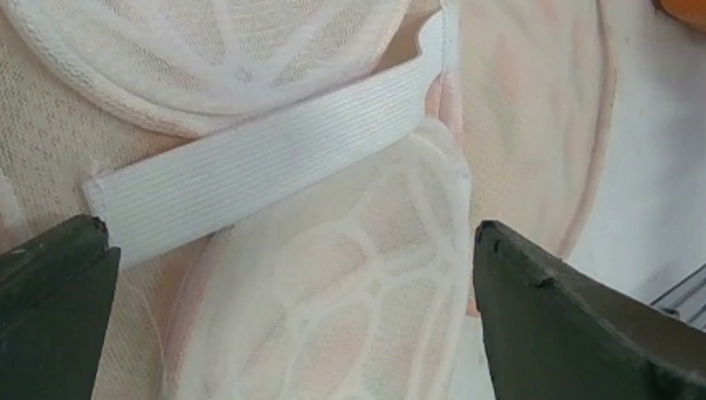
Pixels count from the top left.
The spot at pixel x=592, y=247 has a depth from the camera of 450 mm.
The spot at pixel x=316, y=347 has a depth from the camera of 250 mm.
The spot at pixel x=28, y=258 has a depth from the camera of 112 mm.
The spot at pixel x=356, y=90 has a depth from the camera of 187 mm.
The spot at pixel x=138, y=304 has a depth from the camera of 167 mm.
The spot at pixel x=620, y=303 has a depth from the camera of 100 mm.
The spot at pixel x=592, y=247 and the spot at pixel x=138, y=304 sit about 345 mm from each other.
